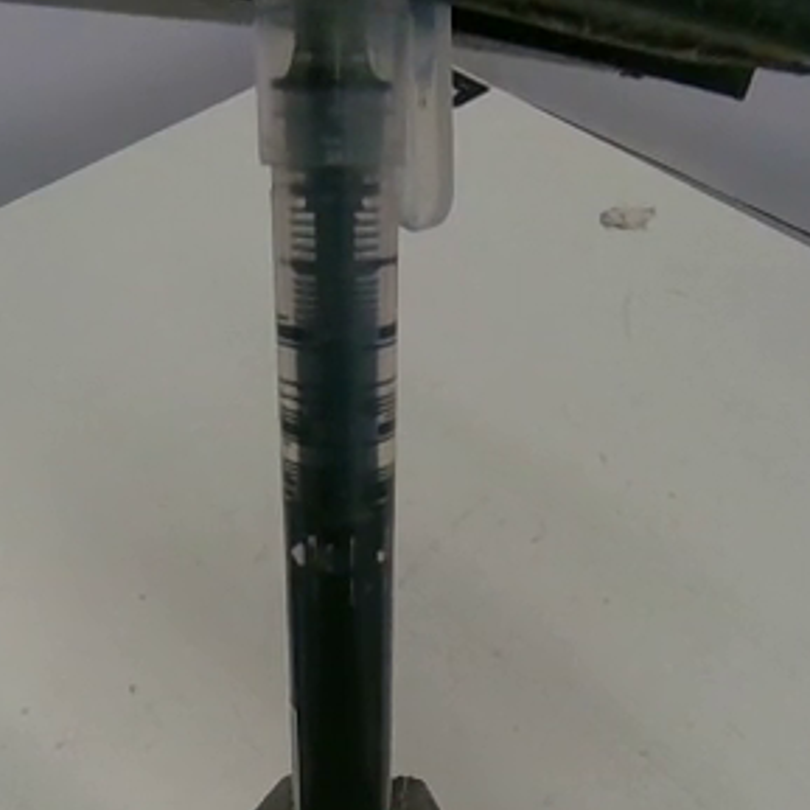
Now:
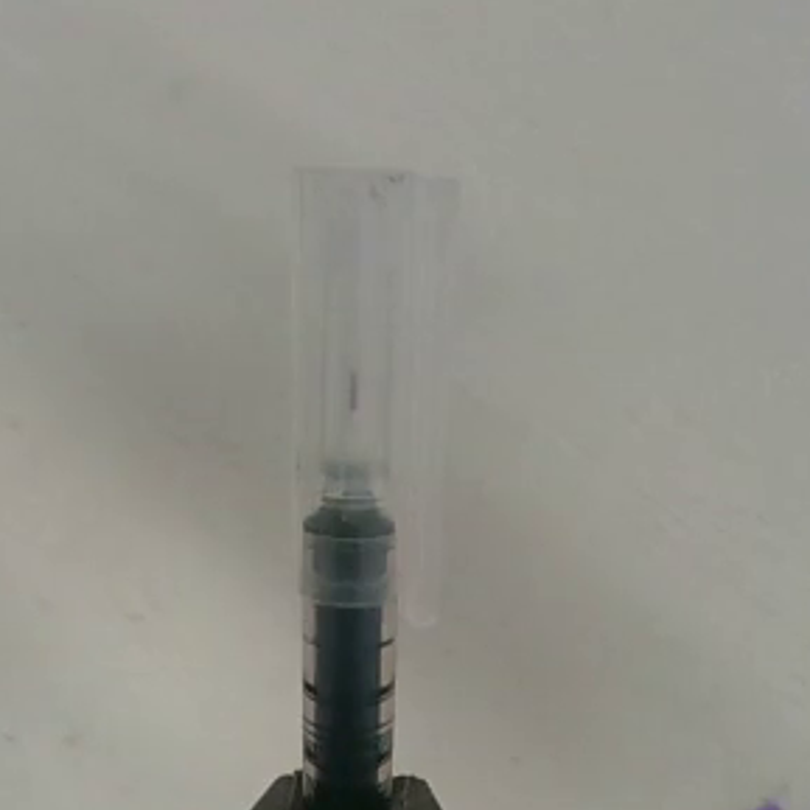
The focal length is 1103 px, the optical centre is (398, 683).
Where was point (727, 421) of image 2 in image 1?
[773, 738]
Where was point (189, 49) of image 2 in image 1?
hidden
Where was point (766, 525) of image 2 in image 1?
out of view
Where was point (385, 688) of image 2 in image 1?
moved
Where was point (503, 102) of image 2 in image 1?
[577, 440]
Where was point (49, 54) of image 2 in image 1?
[184, 366]
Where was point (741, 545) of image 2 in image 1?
out of view
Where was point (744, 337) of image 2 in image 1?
[787, 663]
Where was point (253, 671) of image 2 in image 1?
out of view
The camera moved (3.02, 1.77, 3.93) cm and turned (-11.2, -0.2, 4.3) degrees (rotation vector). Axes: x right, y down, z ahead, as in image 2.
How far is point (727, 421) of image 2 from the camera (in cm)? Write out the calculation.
Match in image 1: (773, 738)
Lens distortion: small
Without the rotation = (773, 738) rotated by (11.2, 0.2, -4.3) degrees = (777, 492)
Shift in y = 492 - 421 = 71 px
Pixels from centre = 492 - 683 = -191 px
Depth = (focal length × move down - pixels from centre × move ahead) / shift = (1103 × 1.77 - (-191) × 3.93) / 71 = (1952.31 - (-750.63)) / 71 = 2702.94 / 71 = 38.1 cm
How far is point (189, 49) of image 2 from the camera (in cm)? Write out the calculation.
Match in image 1: hidden, so can't triangulate
Depth ≈ 46.6 cm
